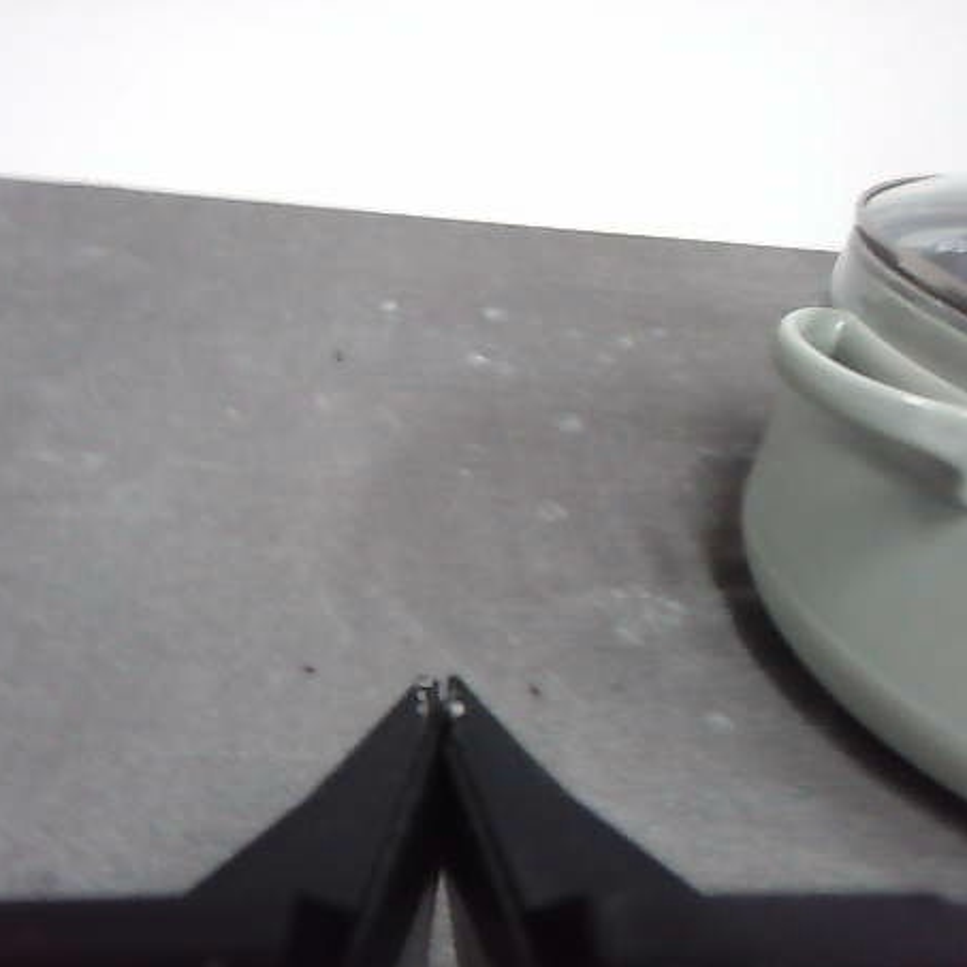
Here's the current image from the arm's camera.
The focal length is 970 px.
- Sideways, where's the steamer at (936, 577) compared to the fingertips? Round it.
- 13 centimetres to the right
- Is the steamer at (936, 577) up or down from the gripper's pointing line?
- down
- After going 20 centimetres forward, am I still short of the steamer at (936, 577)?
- no
